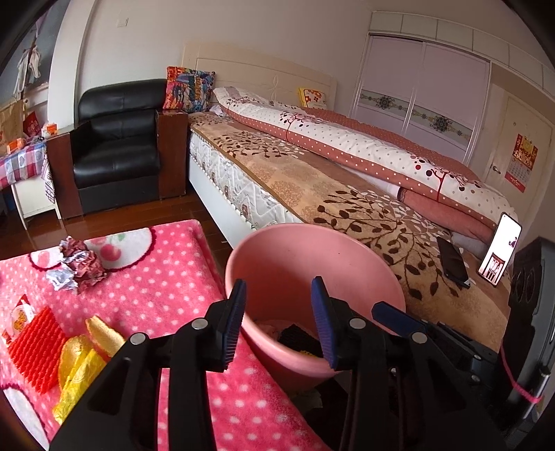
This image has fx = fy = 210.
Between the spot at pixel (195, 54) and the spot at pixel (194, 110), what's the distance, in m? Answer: About 0.53 m apart.
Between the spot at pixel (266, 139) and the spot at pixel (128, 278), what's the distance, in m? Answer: About 0.77 m apart.
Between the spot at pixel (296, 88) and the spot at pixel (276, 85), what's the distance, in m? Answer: About 0.25 m apart.
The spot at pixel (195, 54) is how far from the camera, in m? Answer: The depth is 1.20 m.
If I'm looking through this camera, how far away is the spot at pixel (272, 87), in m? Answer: Approximately 1.75 m.
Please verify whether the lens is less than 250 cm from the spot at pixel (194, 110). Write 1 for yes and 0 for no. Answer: 1
